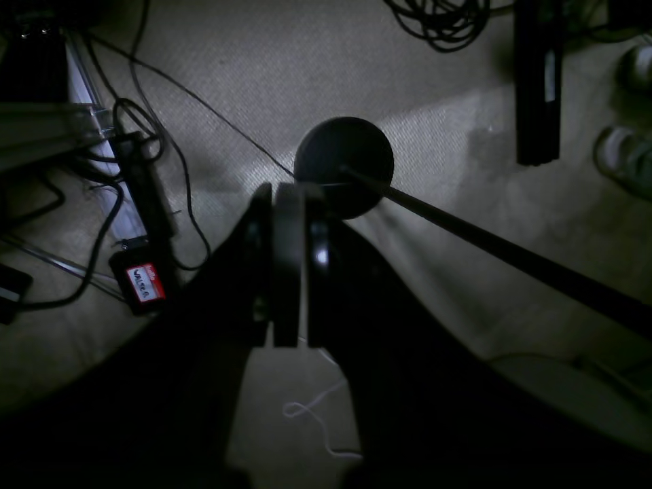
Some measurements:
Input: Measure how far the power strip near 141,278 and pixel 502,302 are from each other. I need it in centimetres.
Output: 96.2 centimetres
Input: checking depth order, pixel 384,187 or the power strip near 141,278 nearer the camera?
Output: pixel 384,187
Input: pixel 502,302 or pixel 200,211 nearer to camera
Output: pixel 200,211
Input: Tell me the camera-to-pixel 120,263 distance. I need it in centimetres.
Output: 67.8 centimetres
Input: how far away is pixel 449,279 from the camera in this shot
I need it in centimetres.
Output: 102.5 centimetres
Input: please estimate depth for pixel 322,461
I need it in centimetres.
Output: 114.3 centimetres
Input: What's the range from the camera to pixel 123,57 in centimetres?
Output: 62.6 centimetres
